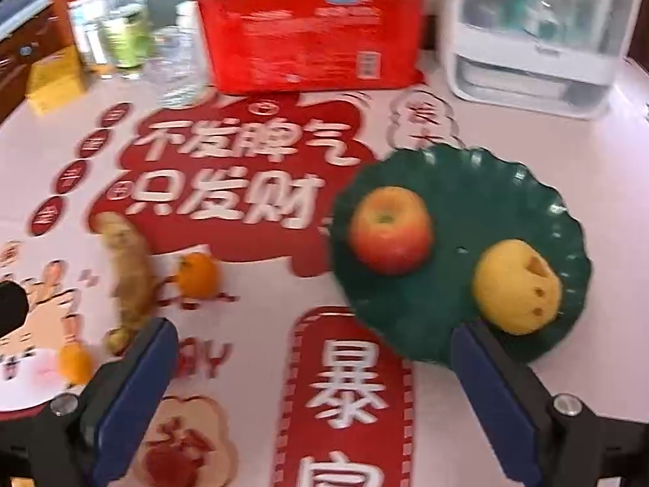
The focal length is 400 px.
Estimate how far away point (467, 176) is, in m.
0.38
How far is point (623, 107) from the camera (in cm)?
49.4
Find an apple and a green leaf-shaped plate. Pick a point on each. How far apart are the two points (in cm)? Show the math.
Apple: pixel (391, 227), depth ≈ 30.0 cm
Green leaf-shaped plate: pixel (482, 201), depth ≈ 37.0 cm
Difference in the image plane ≈ 10.9 cm
Depth difference = 37.0 − 30.0 = 7.0 cm
Straight-line distance = √(difference in the image plane² + depth difference²) = √(10.9² + 7.0²) = 13.0 cm
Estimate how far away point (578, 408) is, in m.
0.07
